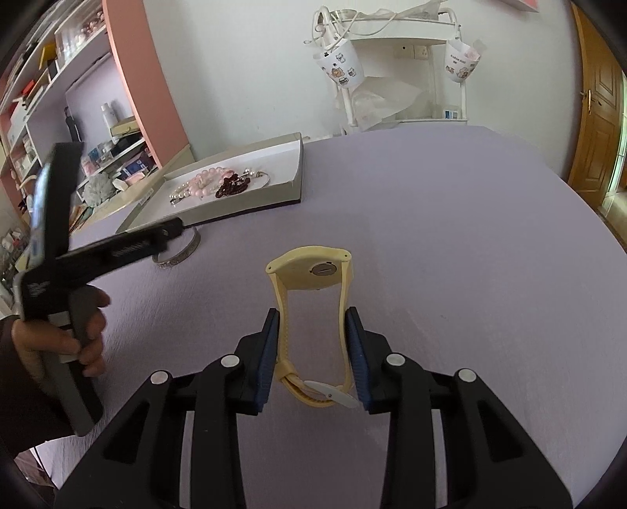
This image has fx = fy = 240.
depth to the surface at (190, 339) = 16.5cm.
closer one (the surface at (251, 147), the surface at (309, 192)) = The surface at (309, 192).
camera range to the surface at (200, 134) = 78.2cm.
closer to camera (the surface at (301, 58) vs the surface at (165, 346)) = The surface at (165, 346).
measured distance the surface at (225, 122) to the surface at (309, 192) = 72.6cm.
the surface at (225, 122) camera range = 76.7cm.
